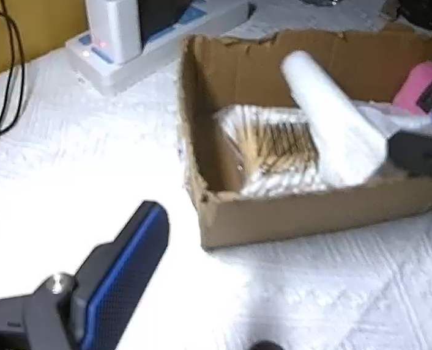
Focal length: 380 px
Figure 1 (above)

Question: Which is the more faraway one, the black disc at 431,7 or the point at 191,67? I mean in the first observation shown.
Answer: The black disc at 431,7 is more distant.

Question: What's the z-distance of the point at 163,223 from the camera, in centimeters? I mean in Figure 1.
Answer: About 11.8 cm from the camera.

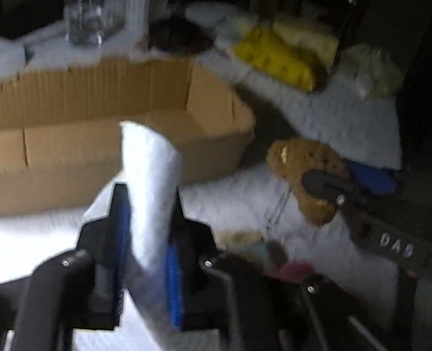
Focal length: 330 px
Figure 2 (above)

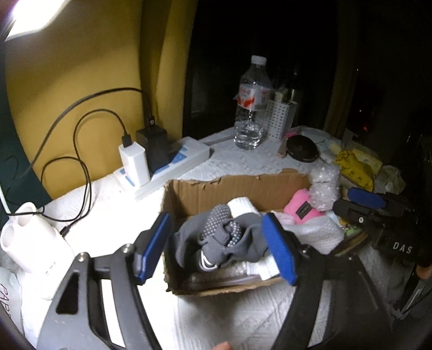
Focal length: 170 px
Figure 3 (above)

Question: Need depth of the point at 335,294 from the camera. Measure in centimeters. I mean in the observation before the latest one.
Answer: About 7.9 cm.

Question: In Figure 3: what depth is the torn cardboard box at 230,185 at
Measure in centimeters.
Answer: Roughly 20.8 cm.

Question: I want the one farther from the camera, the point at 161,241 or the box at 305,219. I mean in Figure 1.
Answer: That's the box at 305,219.

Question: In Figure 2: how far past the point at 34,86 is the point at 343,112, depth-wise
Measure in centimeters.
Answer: Approximately 21.1 cm.

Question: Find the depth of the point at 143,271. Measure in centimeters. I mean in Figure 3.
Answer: Depth: 6.3 cm.

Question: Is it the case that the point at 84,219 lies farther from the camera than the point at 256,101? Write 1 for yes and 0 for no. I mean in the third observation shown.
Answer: 0

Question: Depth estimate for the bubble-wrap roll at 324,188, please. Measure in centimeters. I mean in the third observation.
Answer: Close to 17.8 cm.

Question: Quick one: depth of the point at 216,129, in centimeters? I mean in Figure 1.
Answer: About 26.8 cm from the camera.

